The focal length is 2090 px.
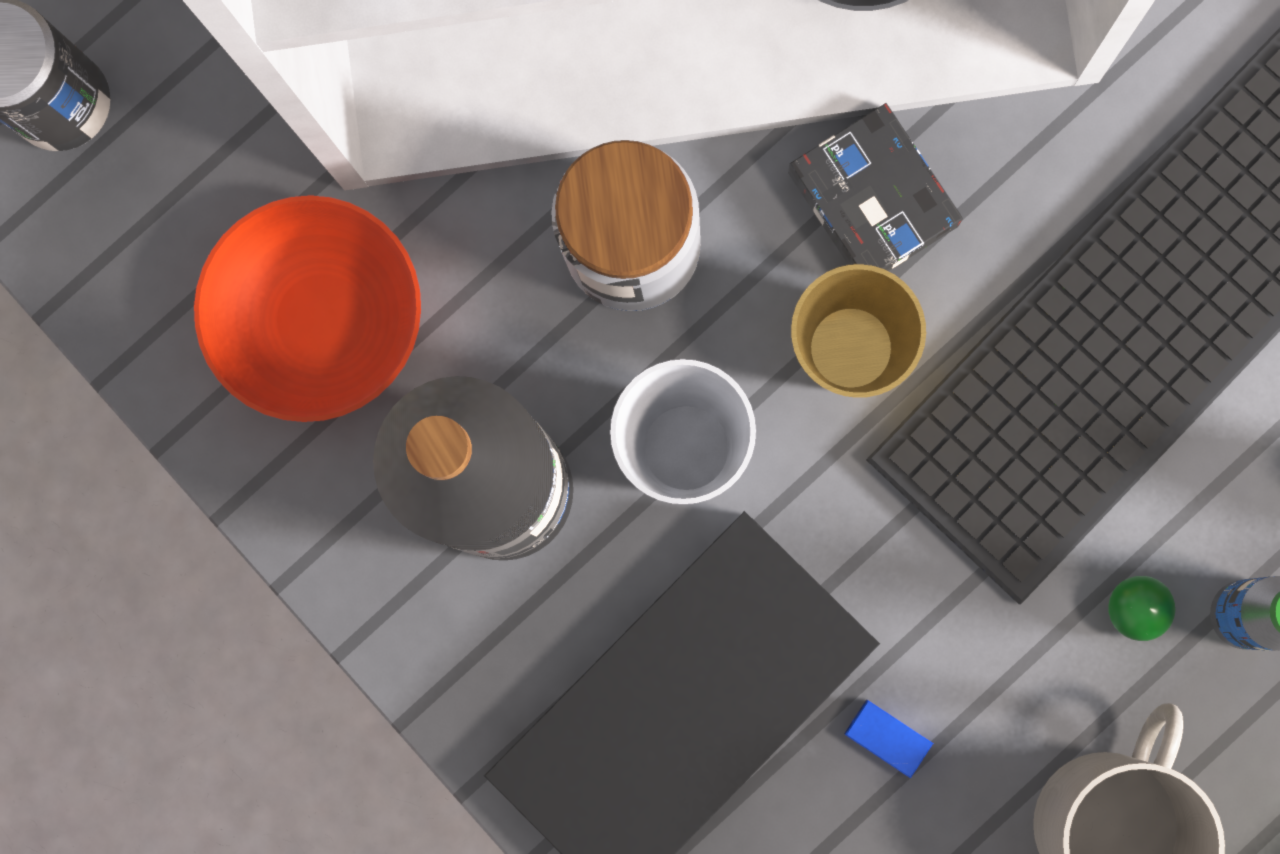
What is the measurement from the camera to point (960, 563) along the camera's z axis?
1301 millimetres

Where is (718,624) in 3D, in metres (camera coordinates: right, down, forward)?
(0.048, 0.120, 1.268)

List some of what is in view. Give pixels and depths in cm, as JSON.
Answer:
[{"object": "bowl", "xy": [307, 308], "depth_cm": 132.9}, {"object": "box", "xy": [875, 192], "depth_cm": 129.6}]

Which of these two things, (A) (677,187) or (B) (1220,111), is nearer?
(A) (677,187)

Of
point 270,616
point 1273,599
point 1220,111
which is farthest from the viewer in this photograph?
point 270,616

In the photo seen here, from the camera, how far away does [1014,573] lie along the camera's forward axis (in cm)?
128.2

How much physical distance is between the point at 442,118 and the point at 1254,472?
21.87 inches

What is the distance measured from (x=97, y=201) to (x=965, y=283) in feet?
1.831

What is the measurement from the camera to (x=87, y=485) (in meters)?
2.224

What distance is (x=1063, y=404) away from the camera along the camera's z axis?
1294 mm

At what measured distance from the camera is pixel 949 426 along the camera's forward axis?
129.2 cm

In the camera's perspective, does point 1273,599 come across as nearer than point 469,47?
Yes

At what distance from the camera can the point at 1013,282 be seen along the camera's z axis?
1.317 metres

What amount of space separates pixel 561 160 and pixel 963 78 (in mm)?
259

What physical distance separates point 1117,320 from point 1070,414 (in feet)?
0.216

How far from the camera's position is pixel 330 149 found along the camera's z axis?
4.045 feet

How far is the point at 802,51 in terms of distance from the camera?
1321 mm

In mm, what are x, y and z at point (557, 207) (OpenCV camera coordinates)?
(-48, -127, 1212)
